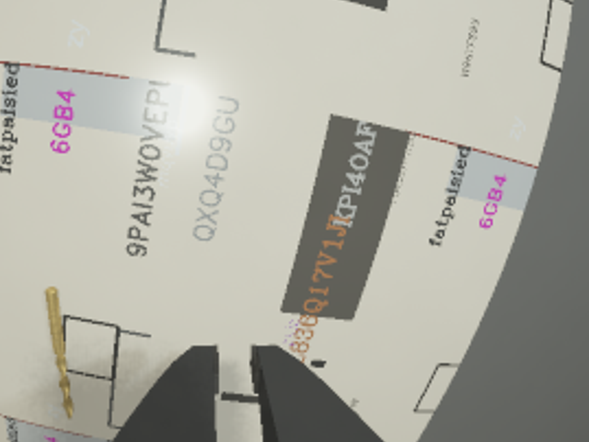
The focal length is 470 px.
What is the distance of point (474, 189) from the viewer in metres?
0.19

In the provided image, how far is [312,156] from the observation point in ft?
0.57

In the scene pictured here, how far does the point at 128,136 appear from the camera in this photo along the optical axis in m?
0.16

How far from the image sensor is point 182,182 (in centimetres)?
16.8

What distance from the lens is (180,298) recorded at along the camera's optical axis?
0.18 m

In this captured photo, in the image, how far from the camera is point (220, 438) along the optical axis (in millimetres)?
217

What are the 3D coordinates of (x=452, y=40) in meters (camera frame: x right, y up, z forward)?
(0.063, 0.067, 0.166)

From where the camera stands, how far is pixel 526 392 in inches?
9.66

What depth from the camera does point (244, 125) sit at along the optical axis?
16.5cm

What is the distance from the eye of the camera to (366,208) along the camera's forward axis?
0.605 feet
